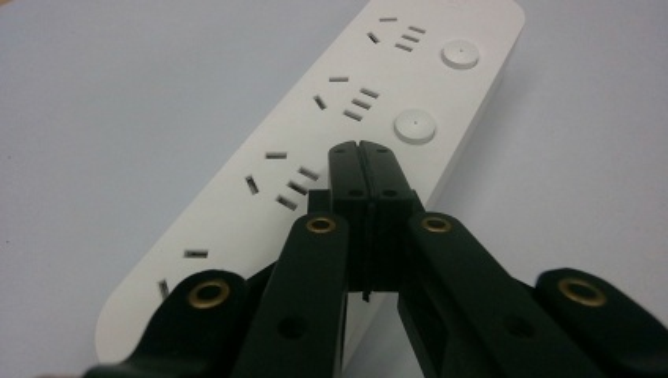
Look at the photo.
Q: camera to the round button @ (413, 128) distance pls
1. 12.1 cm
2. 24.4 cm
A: 1
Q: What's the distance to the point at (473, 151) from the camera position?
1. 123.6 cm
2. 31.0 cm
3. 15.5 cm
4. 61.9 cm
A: 3
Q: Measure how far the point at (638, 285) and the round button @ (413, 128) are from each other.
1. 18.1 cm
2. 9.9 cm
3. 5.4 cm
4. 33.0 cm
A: 2
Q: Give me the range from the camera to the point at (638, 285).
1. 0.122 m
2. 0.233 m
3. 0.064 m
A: 1
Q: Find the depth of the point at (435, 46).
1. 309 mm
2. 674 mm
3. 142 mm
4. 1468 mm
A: 3
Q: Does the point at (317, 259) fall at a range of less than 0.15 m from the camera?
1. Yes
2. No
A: 1
